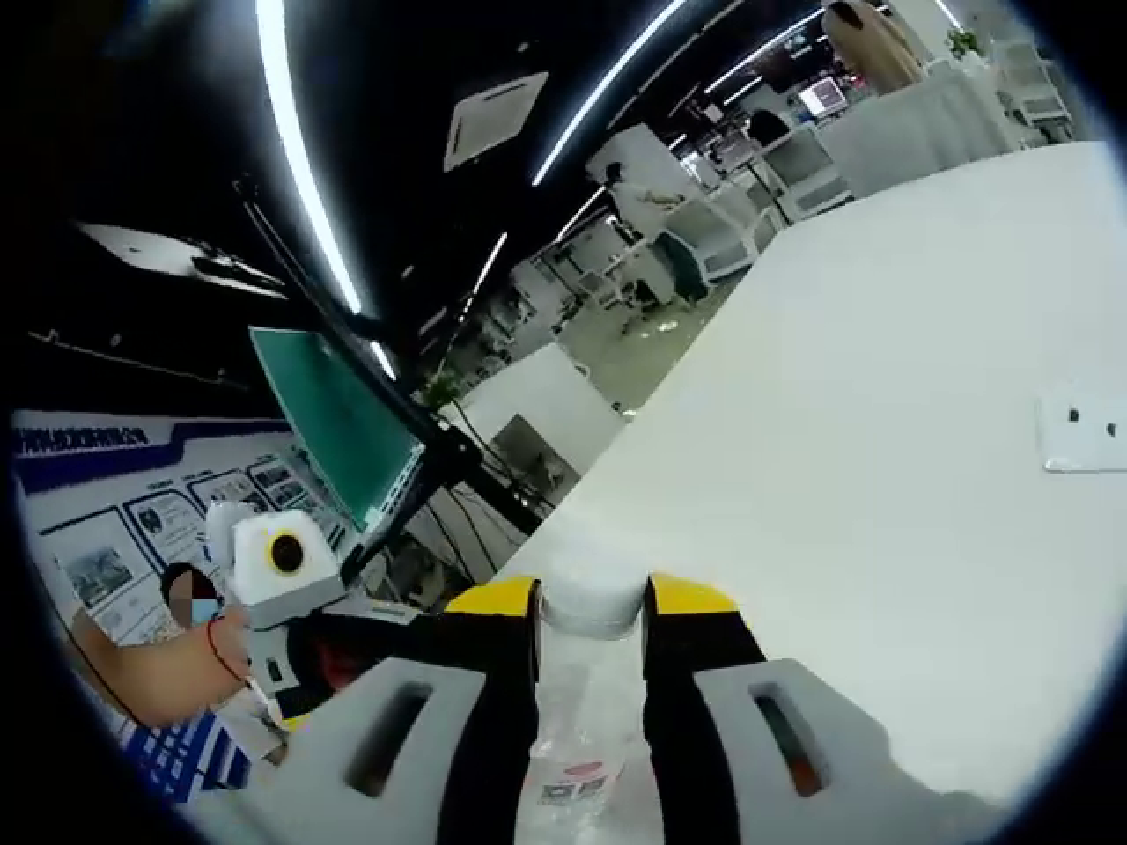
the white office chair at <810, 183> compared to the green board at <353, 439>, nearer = The green board
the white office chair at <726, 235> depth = 185.0 centimeters
